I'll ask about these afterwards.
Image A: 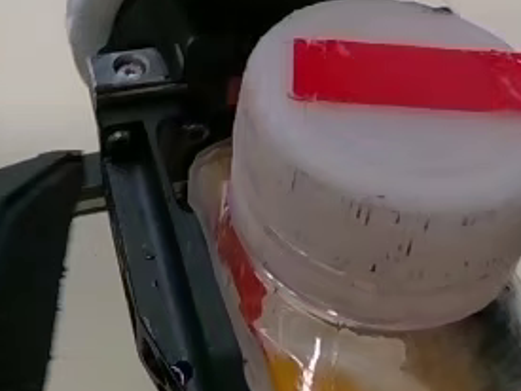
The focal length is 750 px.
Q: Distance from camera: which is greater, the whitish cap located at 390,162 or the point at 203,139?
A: That's the point at 203,139.
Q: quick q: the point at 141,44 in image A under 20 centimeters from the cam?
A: yep
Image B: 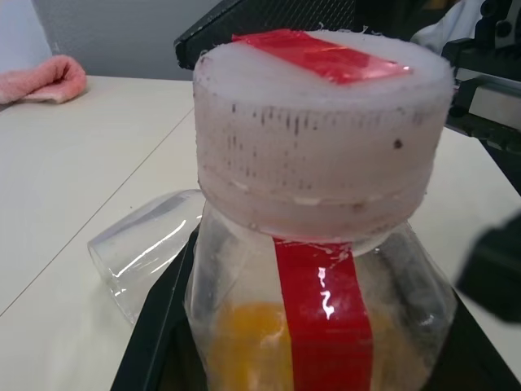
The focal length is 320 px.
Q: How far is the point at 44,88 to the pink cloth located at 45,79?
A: Approximately 1.5 centimeters.
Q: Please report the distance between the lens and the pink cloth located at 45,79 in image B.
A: Roughly 52.6 centimeters.
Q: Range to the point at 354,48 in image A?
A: 9.7 centimeters or so.
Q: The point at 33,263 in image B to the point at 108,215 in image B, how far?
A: Somewhere around 6.7 centimeters.
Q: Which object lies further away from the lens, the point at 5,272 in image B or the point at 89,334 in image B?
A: The point at 5,272 in image B is the more distant one.
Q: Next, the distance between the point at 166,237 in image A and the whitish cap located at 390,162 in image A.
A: It's about 4.0 centimeters.
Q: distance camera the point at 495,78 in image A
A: It's roughly 9.7 centimeters from the lens.
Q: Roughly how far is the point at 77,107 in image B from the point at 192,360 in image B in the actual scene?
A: Best guess: 54.6 centimeters.
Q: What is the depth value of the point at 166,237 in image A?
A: I'd estimate 11.4 centimeters.
